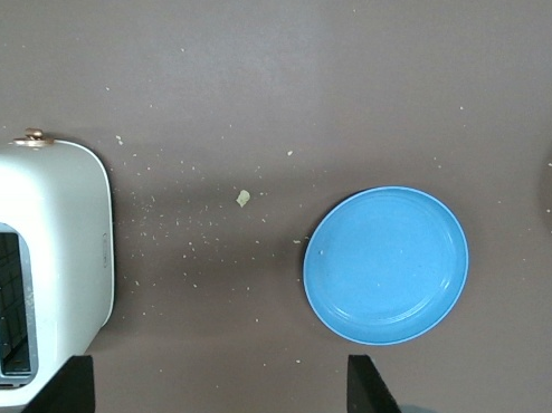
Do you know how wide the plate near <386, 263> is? 19.7 cm, roughly.
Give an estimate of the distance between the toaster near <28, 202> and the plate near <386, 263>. roughly 39.6 cm
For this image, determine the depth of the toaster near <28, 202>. Close to 34.2 cm.
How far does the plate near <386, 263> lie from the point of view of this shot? It's roughly 52.7 cm from the lens.
